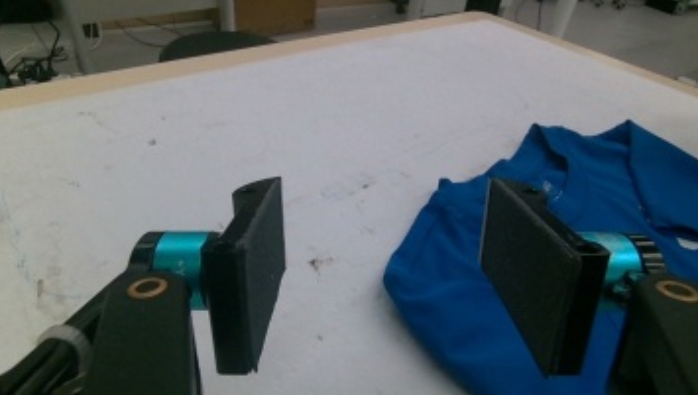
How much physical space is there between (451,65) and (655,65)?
2.696m

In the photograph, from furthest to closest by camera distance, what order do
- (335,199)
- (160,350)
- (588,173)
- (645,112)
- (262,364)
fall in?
(645,112)
(588,173)
(335,199)
(262,364)
(160,350)

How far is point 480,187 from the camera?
28.5 centimetres

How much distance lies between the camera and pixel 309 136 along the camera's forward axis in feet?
1.057

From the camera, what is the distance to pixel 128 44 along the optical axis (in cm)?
205.0

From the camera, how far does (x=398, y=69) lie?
0.441m

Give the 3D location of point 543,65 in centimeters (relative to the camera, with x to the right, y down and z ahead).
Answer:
(22.5, -15.3, 49.7)

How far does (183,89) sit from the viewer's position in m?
0.362

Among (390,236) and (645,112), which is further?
(645,112)

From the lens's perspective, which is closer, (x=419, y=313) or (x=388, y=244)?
(x=419, y=313)

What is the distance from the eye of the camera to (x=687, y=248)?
0.263m

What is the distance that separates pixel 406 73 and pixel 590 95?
0.633 feet

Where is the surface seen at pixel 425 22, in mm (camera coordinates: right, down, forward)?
(104, -239, 587)

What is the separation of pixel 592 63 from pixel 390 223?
0.423 m

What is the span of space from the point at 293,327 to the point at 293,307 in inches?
0.43

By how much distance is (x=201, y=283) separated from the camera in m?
0.077

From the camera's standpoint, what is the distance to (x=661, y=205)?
0.295 metres

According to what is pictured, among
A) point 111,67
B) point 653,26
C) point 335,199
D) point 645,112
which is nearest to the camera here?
point 335,199

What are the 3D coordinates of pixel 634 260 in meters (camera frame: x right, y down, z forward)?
(0.052, 0.012, 0.078)

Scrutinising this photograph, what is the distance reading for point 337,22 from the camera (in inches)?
100.86

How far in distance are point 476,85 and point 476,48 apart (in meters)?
0.117

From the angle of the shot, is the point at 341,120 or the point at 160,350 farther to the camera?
the point at 341,120

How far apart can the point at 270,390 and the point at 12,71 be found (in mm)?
1895
